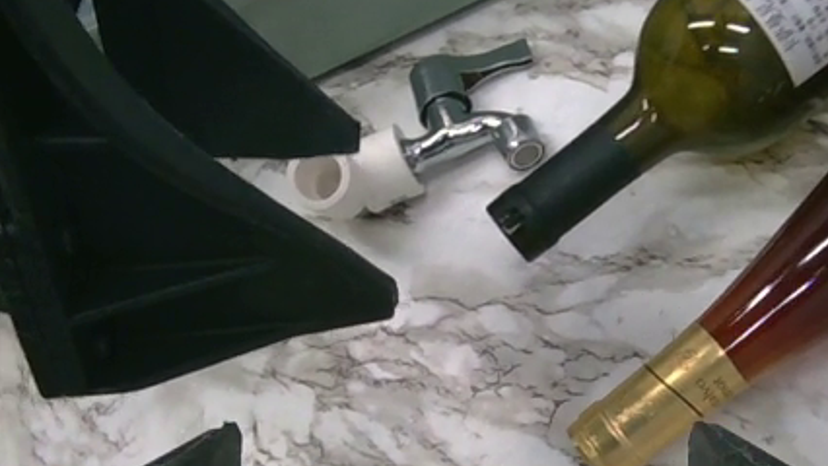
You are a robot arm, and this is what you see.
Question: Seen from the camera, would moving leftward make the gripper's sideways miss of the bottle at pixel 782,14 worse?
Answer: yes

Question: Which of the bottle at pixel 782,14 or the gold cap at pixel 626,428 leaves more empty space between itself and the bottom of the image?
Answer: the bottle

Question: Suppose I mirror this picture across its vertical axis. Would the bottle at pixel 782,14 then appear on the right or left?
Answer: left

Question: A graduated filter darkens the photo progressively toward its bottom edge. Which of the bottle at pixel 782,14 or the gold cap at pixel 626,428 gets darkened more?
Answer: the gold cap

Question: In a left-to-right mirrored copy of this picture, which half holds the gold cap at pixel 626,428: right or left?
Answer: left

